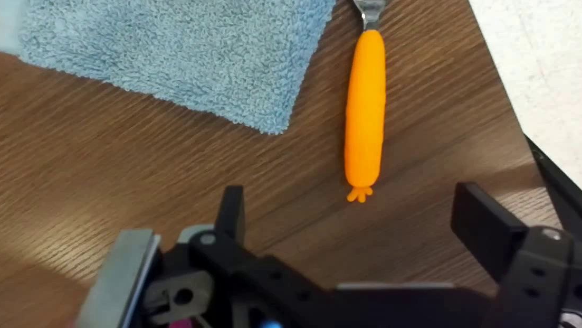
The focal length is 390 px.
distance from camera to the fork near (365, 108) - 21.1 centimeters
point (141, 24) observed depth - 18.2 centimeters
est. distance the fork near (365, 108) to point (159, 53) - 11.0 centimeters
point (159, 53) vs point (70, 241) closest - Point (159, 53)
